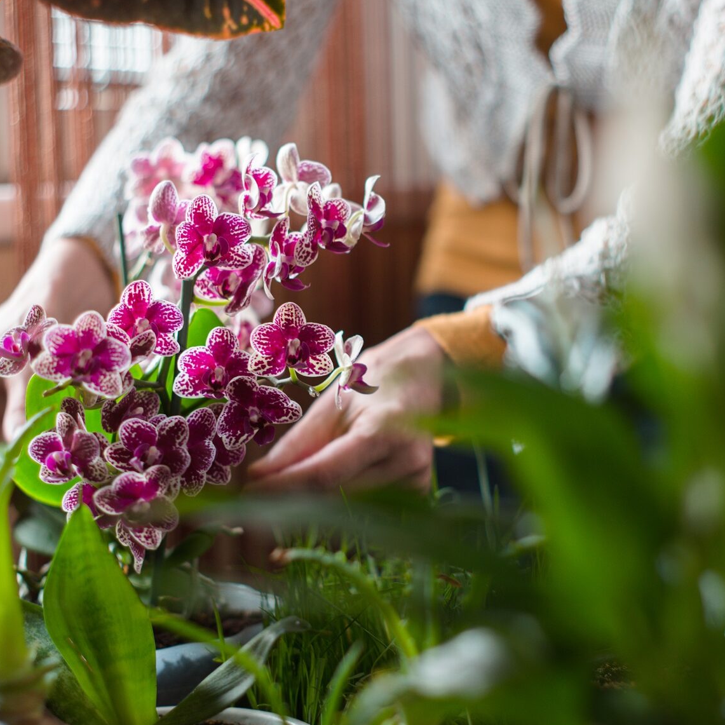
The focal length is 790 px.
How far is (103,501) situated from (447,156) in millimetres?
901

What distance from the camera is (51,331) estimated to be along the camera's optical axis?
0.99 feet

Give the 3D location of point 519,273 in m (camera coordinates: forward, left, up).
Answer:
(1.07, -0.21, 0.12)

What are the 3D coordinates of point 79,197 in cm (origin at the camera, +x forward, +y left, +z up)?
(68, 24, 14)

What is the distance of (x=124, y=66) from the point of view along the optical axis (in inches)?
47.2

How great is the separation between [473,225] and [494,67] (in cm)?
22

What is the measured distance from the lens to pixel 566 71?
2.93 feet

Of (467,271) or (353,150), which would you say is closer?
(467,271)

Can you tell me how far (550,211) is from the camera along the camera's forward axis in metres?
1.01

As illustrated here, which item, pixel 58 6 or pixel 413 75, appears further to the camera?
pixel 413 75

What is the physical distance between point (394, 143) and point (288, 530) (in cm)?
123

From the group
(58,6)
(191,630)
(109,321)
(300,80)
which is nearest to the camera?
(191,630)

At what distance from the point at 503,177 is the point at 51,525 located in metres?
0.79

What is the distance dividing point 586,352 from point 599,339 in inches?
2.4

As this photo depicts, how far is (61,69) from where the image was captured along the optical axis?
44.4 inches

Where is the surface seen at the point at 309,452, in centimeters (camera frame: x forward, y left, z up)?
(49, 3, -6)

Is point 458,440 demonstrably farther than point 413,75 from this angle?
No

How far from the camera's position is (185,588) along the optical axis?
431 mm

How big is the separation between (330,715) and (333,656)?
12 centimetres

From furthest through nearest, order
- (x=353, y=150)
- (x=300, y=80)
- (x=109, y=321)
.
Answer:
(x=353, y=150) → (x=300, y=80) → (x=109, y=321)

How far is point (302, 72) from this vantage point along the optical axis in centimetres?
88

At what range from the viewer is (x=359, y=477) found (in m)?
0.48

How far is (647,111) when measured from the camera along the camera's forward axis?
70cm
